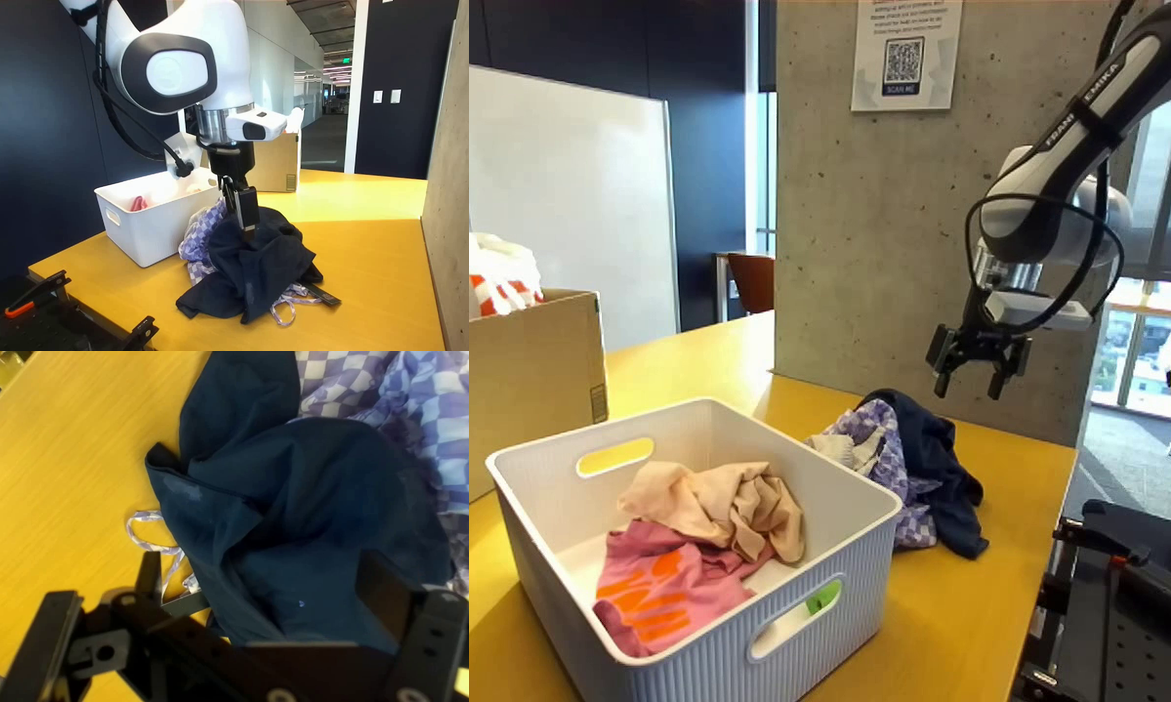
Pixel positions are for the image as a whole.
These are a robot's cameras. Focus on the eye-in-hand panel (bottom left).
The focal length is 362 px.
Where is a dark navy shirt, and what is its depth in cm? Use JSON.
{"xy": [305, 515], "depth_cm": 25.2}
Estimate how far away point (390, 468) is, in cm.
22.8
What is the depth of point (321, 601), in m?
0.257
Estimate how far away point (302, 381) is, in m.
0.282
